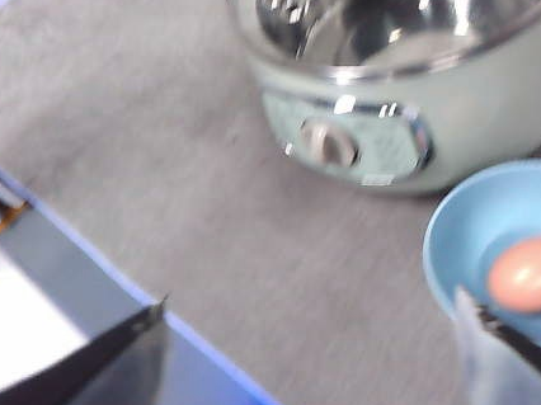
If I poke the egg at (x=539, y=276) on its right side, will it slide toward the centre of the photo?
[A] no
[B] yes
[B]
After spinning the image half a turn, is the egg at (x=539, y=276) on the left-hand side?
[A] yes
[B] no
[A]
